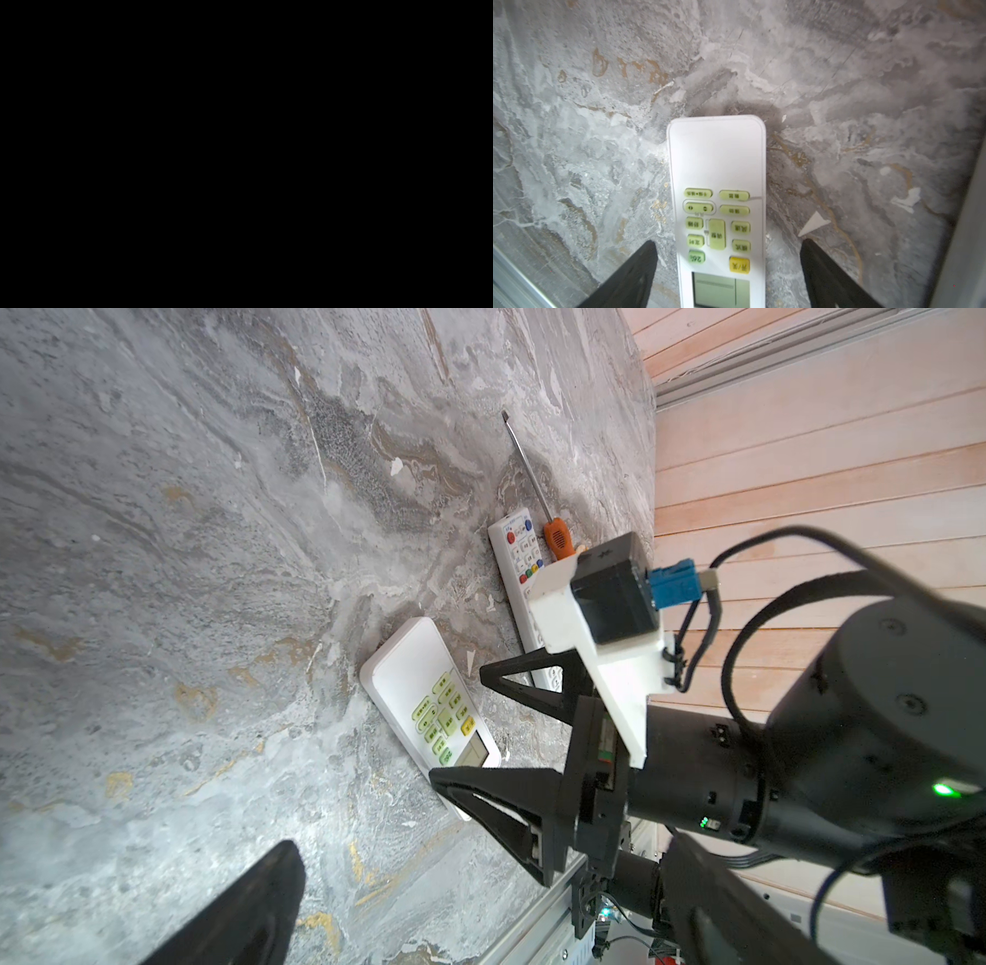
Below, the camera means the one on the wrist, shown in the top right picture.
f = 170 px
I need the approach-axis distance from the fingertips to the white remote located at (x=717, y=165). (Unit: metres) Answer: Along the tool axis, the white remote located at (x=717, y=165) sits beyond the tool tip by 0.019 metres.
